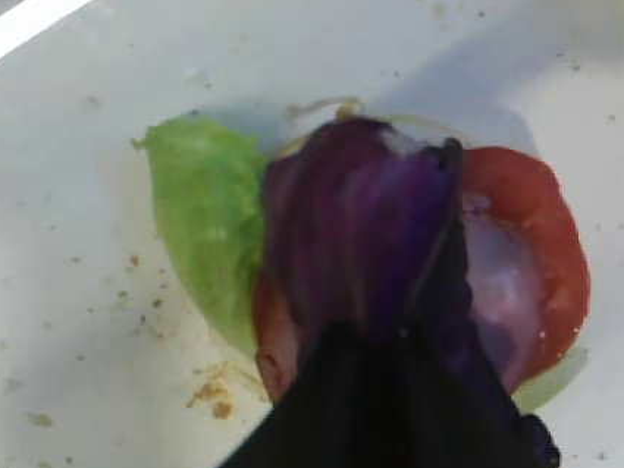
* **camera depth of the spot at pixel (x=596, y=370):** 0.20 m.
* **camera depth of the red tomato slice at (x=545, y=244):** 0.16 m.
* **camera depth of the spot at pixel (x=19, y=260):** 0.19 m.
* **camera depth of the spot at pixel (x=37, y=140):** 0.18 m.
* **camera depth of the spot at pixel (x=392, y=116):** 0.18 m.
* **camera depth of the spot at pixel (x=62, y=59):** 0.17 m.
